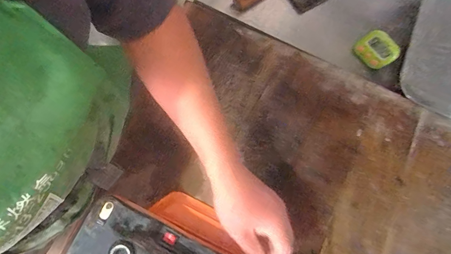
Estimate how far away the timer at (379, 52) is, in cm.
56.3
